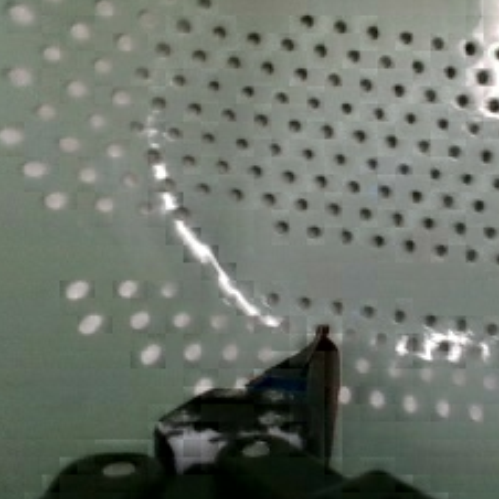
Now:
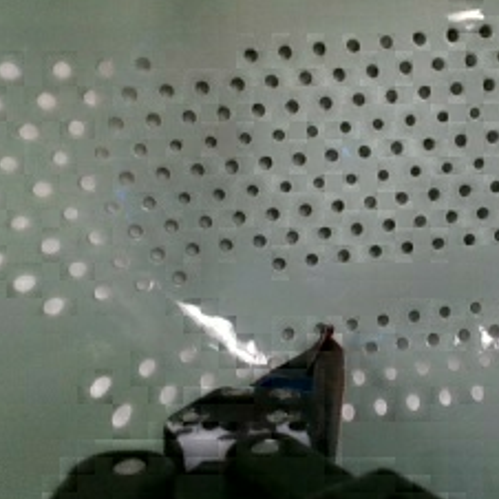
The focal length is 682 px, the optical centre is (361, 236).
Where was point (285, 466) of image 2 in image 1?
on the gripper
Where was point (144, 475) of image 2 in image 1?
on the gripper
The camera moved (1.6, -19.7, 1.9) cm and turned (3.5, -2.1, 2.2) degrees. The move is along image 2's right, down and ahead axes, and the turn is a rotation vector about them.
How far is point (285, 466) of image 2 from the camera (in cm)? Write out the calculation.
In image 1: it moves with the camera, so can't triangulate
Estimated depth ≈ 9.9 cm
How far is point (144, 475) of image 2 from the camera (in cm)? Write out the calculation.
In image 1: it moves with the camera, so can't triangulate
Estimated depth ≈ 9.5 cm
